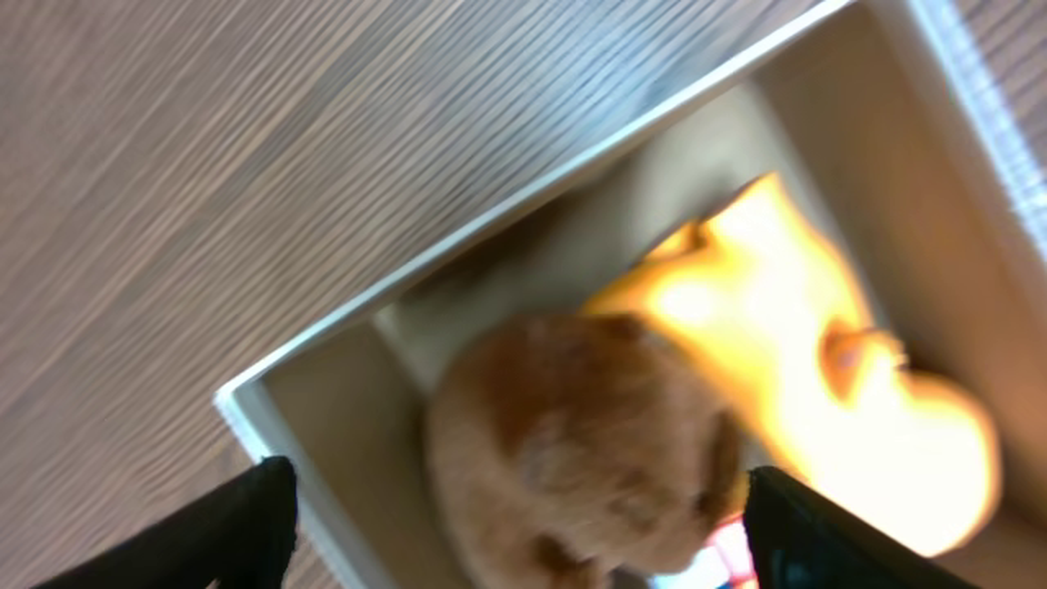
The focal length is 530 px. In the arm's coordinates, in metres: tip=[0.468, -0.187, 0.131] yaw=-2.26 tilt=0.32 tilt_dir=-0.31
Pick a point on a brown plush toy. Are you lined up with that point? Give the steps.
Brown plush toy: at (583, 434)
Spot straight below the gripper: (542, 396)
Error right in the picture ~ 0.011 m
Error up in the picture ~ -0.008 m
Picture right, in the arm's axes = (cos(yaw), sin(yaw)) = (cos(-2.26), sin(-2.26)) = (-0.636, -0.772)
Picture up, in the arm's axes = (-sin(yaw), cos(yaw)) = (0.772, -0.636)
Move = error right * picture right + error up * picture up = 0.011 * (-0.636, -0.772) + (-0.008) * (0.772, -0.636) = (-0.013, -0.003) m
New position = tip + move = (0.468, -0.187) + (-0.013, -0.003) = (0.455, -0.190) m
Length of the move = sqrt((-0.013)**2 + (-0.003)**2) = 0.013 m
Lined up (within 0.02 m)? 0.013 < 0.02, so yes
